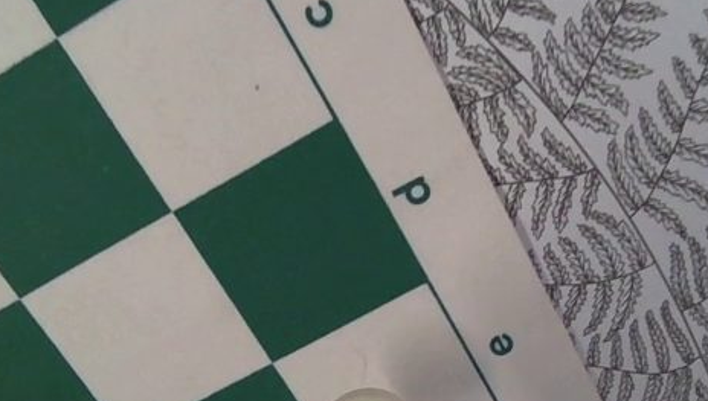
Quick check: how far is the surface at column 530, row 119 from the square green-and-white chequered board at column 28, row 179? 10 centimeters
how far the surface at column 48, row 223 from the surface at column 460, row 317 8 centimeters
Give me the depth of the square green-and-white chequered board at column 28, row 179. 13 centimeters
